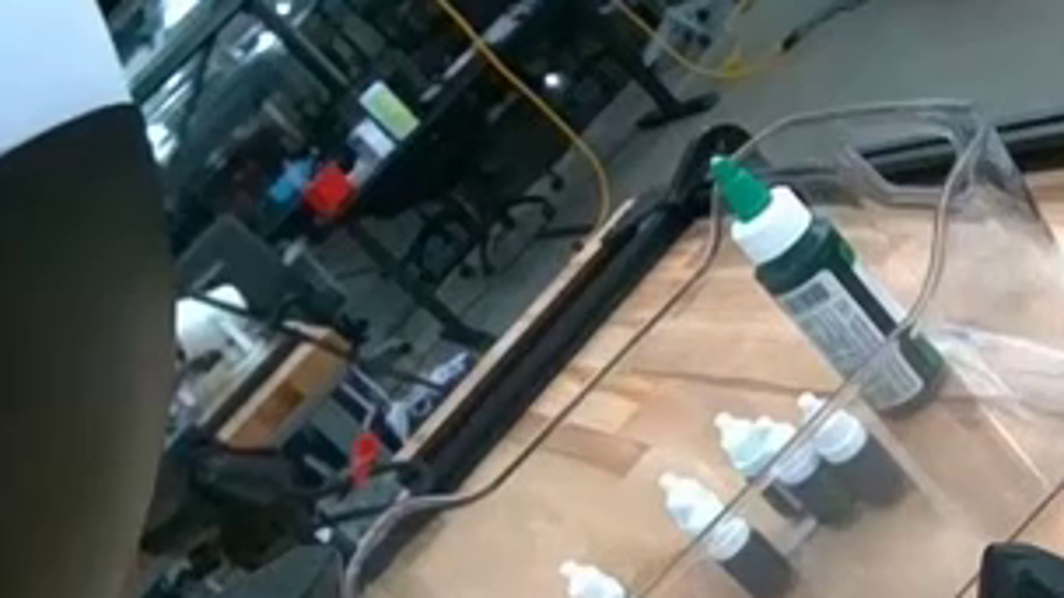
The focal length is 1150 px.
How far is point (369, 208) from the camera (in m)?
4.437
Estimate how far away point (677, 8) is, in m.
5.171
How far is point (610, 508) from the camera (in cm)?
57.8
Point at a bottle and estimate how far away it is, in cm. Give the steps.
Pixel: (831, 295)
Edge pixels: (786, 309), (852, 252)
Apparent size = √((852 − 786)² + (309 − 252)²) = 87 px
True size ≈ 3.0 cm
Distance from the camera = focal length × true size ÷ apparent size = 1150 × 3.0 ÷ 87 = 39.7 cm
